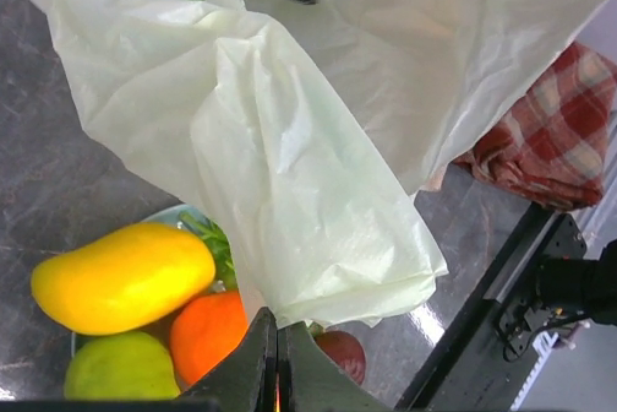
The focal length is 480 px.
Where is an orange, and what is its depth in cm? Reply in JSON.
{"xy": [209, 326], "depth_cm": 31.3}
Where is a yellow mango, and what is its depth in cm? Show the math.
Pixel: (120, 283)
Edge pixels: (46, 313), (205, 246)
Apparent size = √((205 - 46)² + (313 - 246)²) = 173 px
Actual size ≈ 10.9 cm
Depth = focal length · actual size / apparent size = 480 · 10.9 / 173 = 30.2 cm
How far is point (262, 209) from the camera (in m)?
0.145
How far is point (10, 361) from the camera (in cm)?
32.1
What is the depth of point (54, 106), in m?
0.332
